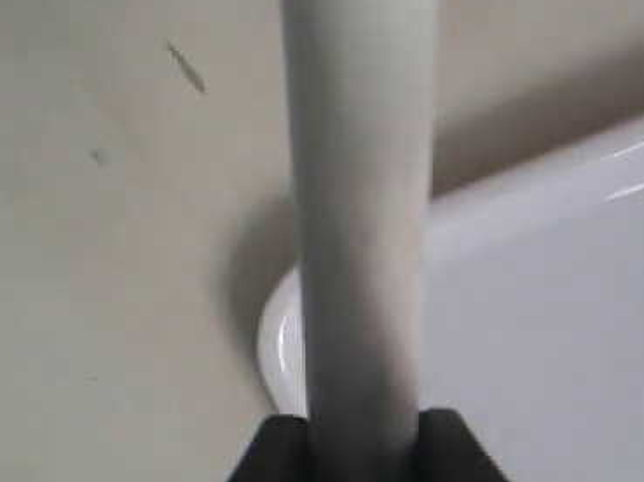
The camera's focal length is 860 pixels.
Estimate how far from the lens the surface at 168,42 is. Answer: 8.2 inches.
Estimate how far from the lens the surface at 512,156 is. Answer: 8.1 inches.
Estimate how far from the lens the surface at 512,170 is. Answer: 7.9 inches.
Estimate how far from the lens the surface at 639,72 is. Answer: 7.8 inches.
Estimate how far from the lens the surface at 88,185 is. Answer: 8.7 inches.
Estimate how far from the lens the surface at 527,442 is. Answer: 8.9 inches.
